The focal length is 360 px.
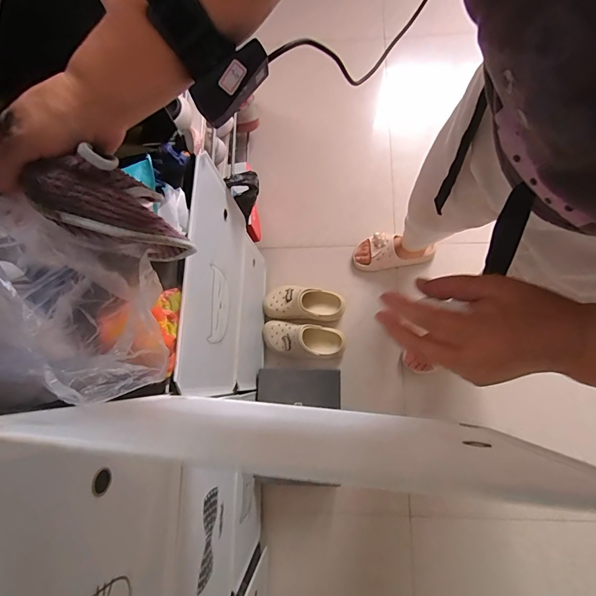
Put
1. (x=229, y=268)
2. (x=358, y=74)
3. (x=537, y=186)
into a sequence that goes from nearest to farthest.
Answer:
(x=537, y=186) < (x=229, y=268) < (x=358, y=74)

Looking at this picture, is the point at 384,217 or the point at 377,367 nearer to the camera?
the point at 377,367

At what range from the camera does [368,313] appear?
1135 millimetres

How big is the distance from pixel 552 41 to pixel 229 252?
615mm

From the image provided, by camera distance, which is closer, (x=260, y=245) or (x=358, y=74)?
(x=260, y=245)

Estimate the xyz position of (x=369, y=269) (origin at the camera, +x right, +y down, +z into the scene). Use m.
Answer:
(0.224, -0.089, 1.134)

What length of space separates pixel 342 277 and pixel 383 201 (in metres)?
0.299

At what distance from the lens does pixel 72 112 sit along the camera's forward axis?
0.278 metres

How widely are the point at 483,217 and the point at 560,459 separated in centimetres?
52.2

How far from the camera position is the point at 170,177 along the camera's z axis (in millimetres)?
556

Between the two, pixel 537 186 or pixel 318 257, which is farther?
pixel 318 257

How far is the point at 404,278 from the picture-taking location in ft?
3.819

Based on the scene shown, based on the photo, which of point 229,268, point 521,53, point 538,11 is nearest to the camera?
point 538,11

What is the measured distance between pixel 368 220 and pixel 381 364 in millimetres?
482

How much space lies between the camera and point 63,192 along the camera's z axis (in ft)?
0.936

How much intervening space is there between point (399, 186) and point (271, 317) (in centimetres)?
62.5

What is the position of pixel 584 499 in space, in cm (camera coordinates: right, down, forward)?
(13.7, 9.7, 17.0)

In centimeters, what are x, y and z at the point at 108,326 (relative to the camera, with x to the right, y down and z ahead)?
(-18.4, 2.8, 35.6)

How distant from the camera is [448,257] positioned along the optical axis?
111.9 cm

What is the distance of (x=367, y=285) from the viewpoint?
1155 millimetres

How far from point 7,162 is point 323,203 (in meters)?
0.997

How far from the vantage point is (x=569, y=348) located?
0.740 feet

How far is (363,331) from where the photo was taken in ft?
3.706
